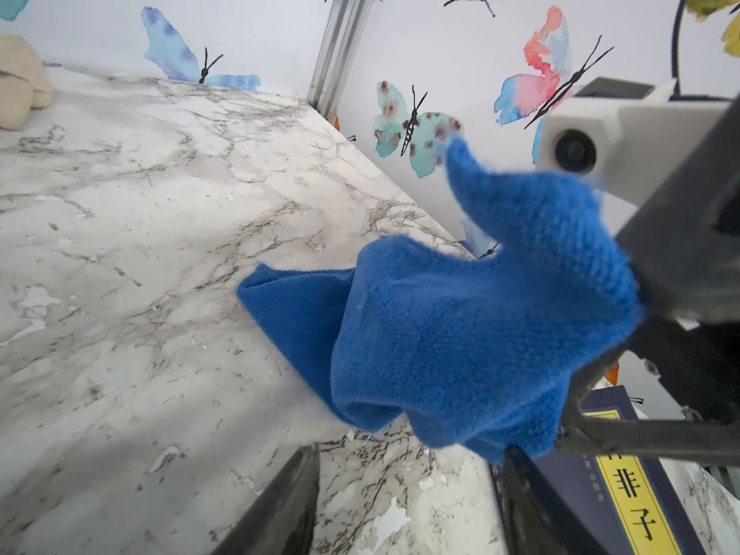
Query: Tool frame: the yellow label at pixel (648, 530)'s up/down offset from the tool axis? A rough figure will do.
Result: It's 13 cm down.
Query: Which side of the fingers is the yellow label at pixel (648, 530) on, and how far over? A rough figure will do.
Result: Just about 16 cm right.
Query: Along the viewing direction, how far away is the yellow label at pixel (648, 530)? A rough figure will do.
Result: 20 cm.
